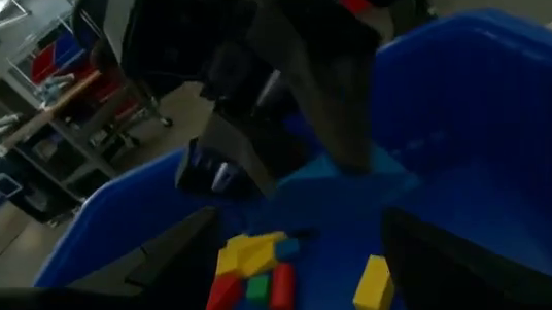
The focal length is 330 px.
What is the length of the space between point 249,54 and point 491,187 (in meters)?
0.375

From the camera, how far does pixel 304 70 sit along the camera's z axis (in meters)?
0.148

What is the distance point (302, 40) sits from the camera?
0.481ft

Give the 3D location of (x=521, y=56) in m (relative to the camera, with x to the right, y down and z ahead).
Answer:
(0.223, -0.090, 0.301)

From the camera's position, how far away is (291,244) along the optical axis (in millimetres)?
473

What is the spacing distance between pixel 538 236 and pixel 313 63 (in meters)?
0.349

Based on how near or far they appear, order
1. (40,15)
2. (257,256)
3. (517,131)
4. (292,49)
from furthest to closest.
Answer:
(40,15), (257,256), (517,131), (292,49)

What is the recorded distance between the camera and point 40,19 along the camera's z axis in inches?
185.06

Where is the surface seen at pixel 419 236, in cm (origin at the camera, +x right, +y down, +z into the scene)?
(3.7, 2.1, 8.5)

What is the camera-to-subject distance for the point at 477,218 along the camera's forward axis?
15.46 inches

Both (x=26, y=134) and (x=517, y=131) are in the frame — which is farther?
(x=26, y=134)

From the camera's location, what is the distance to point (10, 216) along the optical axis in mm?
3900

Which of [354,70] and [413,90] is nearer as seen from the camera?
[354,70]

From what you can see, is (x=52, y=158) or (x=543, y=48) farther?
(x=52, y=158)

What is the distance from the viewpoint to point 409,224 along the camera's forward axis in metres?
0.093

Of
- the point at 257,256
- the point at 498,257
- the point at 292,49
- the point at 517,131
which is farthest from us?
the point at 257,256

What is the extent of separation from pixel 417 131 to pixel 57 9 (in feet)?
19.176

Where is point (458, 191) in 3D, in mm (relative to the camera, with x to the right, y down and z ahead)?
(237, 47, 429)

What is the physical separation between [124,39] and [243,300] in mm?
402

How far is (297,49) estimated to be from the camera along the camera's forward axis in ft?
0.487

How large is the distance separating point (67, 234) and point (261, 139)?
1.275 ft

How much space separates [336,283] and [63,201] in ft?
12.317

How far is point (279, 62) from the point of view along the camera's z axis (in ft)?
0.506
